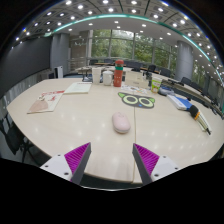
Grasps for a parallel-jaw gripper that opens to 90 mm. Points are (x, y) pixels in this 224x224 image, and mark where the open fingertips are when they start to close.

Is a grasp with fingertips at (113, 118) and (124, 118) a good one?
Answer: No

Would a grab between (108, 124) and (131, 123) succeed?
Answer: Yes

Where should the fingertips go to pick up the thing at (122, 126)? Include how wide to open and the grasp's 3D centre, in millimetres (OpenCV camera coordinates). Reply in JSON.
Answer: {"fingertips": [[109, 123], [131, 123]], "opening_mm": 80, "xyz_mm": [31, 44, 316]}

